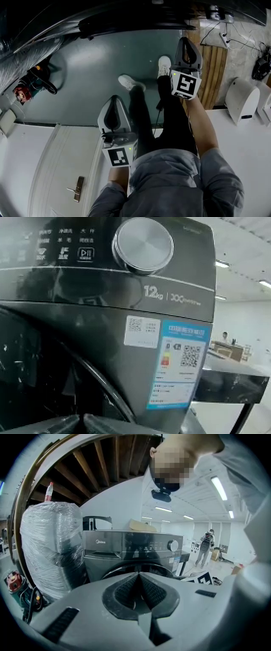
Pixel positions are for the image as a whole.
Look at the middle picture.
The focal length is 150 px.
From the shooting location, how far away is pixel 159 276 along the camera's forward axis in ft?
0.548

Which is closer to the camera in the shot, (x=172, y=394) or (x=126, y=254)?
(x=126, y=254)

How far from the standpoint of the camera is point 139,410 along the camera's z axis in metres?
0.163

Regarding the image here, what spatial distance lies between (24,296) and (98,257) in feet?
0.309

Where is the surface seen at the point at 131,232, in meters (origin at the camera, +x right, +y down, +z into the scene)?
(0.002, -0.094, 0.144)

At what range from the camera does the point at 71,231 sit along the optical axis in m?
0.147

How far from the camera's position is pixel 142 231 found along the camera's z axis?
0.482 feet

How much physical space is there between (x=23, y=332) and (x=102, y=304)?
0.088 m

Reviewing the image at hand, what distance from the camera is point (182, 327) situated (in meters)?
0.174

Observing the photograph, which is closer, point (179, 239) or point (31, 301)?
point (31, 301)

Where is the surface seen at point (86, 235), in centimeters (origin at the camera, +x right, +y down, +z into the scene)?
(-4.7, -10.3, 15.0)

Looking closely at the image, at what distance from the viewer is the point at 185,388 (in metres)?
0.180

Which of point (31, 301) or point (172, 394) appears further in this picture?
point (172, 394)

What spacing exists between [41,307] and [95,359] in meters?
0.084

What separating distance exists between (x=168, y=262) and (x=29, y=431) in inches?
7.77

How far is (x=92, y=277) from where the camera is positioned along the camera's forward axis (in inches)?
5.96

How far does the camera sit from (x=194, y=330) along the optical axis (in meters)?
0.179
